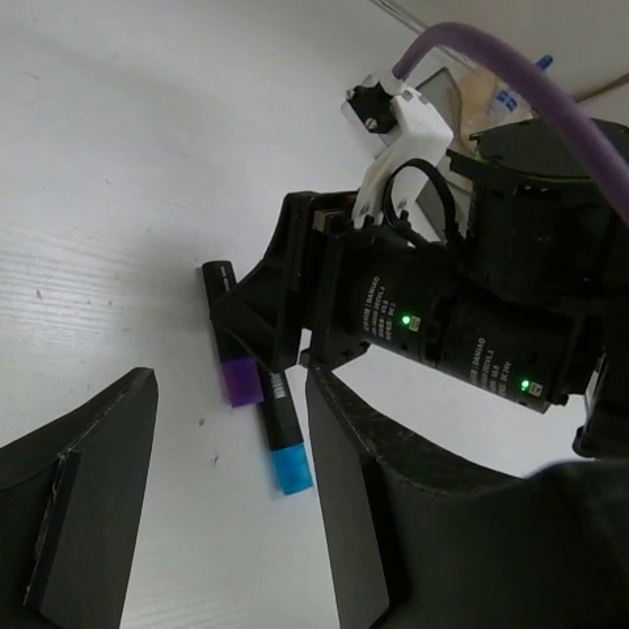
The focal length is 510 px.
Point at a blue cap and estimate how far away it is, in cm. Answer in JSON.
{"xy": [288, 459], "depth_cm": 35.9}
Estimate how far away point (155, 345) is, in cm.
33.6
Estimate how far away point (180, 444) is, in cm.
33.1
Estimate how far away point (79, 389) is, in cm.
30.2
